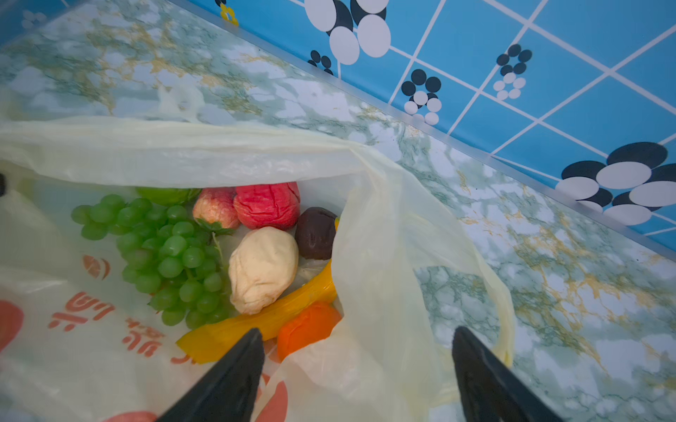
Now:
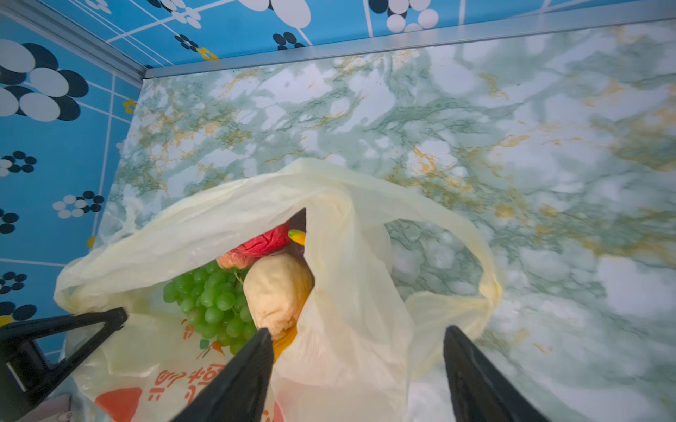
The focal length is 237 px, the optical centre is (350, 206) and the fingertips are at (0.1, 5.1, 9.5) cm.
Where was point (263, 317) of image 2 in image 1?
[252, 285]
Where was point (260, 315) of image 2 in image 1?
[248, 282]
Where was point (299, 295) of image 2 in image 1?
[293, 277]
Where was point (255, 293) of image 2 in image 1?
[256, 257]
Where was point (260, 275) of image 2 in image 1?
[266, 241]
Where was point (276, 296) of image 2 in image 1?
[278, 268]
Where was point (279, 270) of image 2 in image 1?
[286, 245]
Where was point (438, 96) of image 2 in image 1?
[430, 170]
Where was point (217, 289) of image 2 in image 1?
[186, 240]
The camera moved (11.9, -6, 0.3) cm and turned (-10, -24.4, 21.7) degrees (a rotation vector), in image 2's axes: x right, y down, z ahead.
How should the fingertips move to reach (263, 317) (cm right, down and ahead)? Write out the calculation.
Same point in image 1: (252, 285)
Lens distortion: small
Corrected for the turn = (252, 285) rotated by (10, 24.4, -21.7) degrees = (383, 248)
Disparity in x = 383 - 263 = 120 px
Pixels from centre = 383 - 350 = 33 px
Depth = (focal length * move right - pixels from centre * move ahead) / disparity = (237 * 11.9 - 33 * 0.3) / 120 = (2820.3 - 9.9) / 120 = 2810.4 / 120 = 23.4 cm
Right of the camera ≈ -8.7 cm
Down from the camera ≈ 10.3 cm
From the fingertips = (right, down, depth) - fingertips = (-8.7, 10.3, 23.4) - (0.1, 5.1, 9.5) = (-8.8, 5.2, 13.9) cm
Would the fingertips close on that exact spot? no
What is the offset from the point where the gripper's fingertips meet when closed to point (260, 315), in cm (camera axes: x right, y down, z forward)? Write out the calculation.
Same point in image 1: (248, 282)
Lens distortion: small
Corrected for the turn = (248, 282) rotated by (10, 24.4, -21.7) degrees = (378, 246)
Disparity in x = 378 - 260 = 118 px
Pixels from centre = 378 - 350 = 28 px
Depth = (focal length * move right - pixels from centre * move ahead) / disparity = (237 * 11.9 - 28 * 0.3) / 118 = (2820.3 - 8.4) / 118 = 2811.9 / 118 = 23.8 cm
Right of the camera ≈ -9.2 cm
Down from the camera ≈ 10.3 cm
From the fingertips = (right, down, depth) - fingertips = (-9.2, 10.3, 23.8) - (0.1, 5.1, 9.5) = (-9.3, 5.2, 14.3) cm
Would the fingertips close on that exact spot? no
